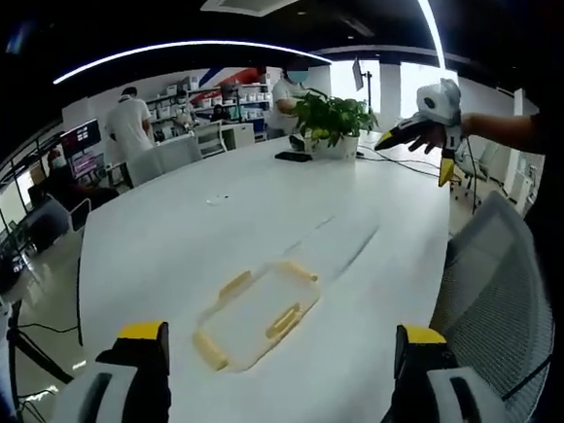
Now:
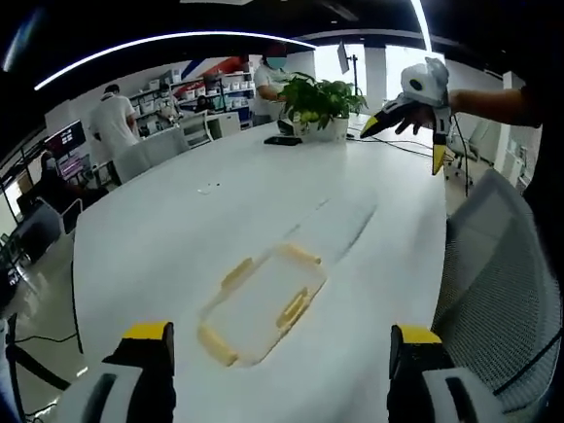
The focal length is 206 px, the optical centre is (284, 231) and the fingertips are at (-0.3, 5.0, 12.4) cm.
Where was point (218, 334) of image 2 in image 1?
[212, 339]
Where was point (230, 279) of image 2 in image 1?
[228, 289]
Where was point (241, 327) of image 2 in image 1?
[234, 335]
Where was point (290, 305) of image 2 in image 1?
[280, 319]
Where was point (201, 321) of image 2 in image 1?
[198, 326]
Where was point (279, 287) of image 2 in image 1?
[274, 301]
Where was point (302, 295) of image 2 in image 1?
[294, 310]
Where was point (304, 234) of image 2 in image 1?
[304, 252]
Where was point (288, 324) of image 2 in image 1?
[278, 336]
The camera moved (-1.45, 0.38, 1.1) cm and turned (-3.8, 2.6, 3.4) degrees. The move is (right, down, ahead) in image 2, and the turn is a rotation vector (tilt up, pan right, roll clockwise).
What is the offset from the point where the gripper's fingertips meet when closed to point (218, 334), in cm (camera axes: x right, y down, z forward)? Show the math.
In image 1: (212, 339)
Lens distortion: too large to triangulate
Depth: about 23.3 cm
Right of the camera: about -8.5 cm
Down from the camera: about 13.3 cm
Offset = (right, down, depth) - fingertips = (-8.5, 13.3, 23.3) - (-0.3, 5.0, 12.4) = (-8.2, 8.3, 10.9) cm
Would closing now pinch that exact spot? no
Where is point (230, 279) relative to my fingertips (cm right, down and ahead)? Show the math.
In image 1: (228, 289)
Lens distortion: small
Without the rotation = (228, 289) rotated by (3.8, -2.6, -3.4) degrees = (222, 279)
Shift in x = 222 - 230 = -8 px, too small to triangulate
Depth: about 27.8 cm
Right of the camera: about -7.5 cm
Down from the camera: about 6.8 cm
Offset = (right, down, depth) - fingertips = (-7.5, 6.8, 27.8) - (-0.3, 5.0, 12.4) = (-7.2, 1.8, 15.4) cm
Would closing now pinch that exact spot? no
